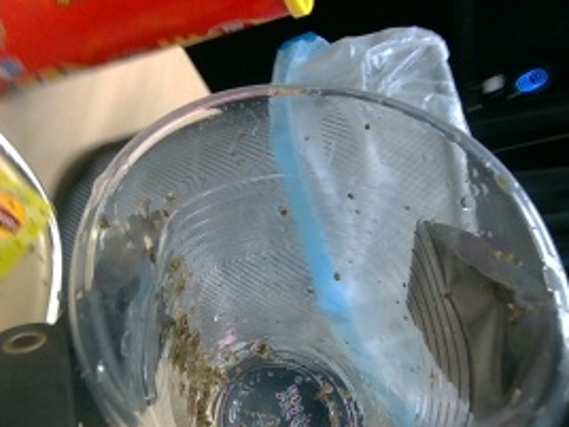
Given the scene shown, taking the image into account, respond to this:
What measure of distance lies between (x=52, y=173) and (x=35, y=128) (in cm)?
3.4

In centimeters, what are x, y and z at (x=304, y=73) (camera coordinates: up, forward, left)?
(8.5, 28.5, -1.2)

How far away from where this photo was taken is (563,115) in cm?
147.0

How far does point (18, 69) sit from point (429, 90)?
0.751 ft

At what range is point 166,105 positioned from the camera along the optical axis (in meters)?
0.517

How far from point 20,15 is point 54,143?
4.66 inches

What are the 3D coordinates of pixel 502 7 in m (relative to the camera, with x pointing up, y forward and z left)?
(0.488, 1.138, -0.512)

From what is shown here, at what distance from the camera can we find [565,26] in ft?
3.944

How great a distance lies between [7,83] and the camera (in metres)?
0.267

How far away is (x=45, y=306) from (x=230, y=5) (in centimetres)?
16.1

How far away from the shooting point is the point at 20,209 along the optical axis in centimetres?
14.6

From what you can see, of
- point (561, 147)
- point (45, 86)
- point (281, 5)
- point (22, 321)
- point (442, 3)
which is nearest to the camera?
point (22, 321)

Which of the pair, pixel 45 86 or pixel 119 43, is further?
pixel 45 86

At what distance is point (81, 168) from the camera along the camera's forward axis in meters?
0.334

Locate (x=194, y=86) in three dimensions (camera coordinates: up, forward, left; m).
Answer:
(0.165, 0.596, 0.118)

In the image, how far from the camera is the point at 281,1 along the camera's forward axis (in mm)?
220

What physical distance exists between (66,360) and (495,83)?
147.8 cm

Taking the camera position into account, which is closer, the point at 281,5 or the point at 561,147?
the point at 281,5

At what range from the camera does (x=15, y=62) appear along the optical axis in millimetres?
253

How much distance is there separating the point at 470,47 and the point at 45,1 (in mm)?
1215

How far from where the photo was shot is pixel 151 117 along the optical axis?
482 mm

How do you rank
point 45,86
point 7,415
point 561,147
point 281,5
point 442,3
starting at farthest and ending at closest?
point 561,147 > point 442,3 > point 45,86 > point 281,5 > point 7,415
